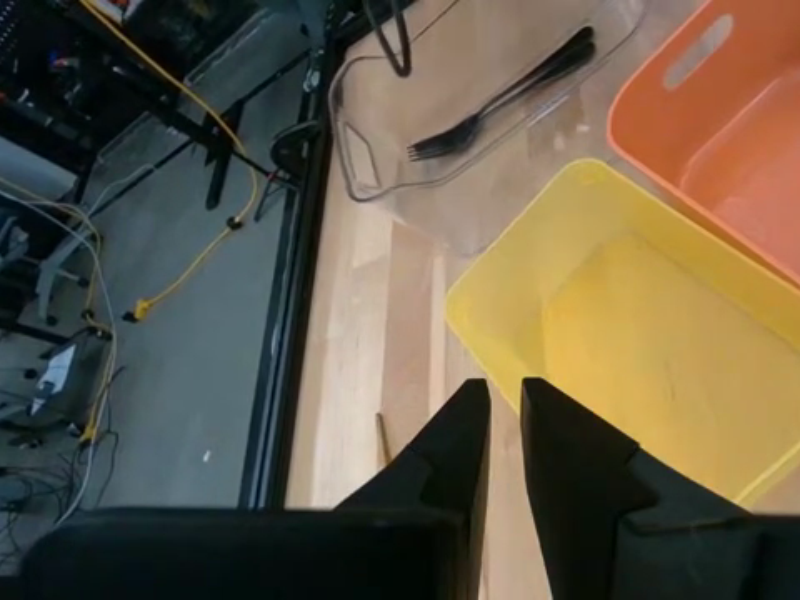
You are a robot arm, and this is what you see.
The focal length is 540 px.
### Left or right: which direction should I push the thin black utensil located at x=570, y=57 to widen its gap from the photo's centre line?
right

### To grab the thin black utensil located at x=570, y=57, should the gripper head left or right in the camera's view?
right

### Suppose a sheet of paper hides the photo's left half. Would most of the yellow tray located at x=607, y=302 be hidden?
no

### The yellow tray located at x=607, y=302 would fall on which page of a book spread, left or right, if the image is printed as-is?
right

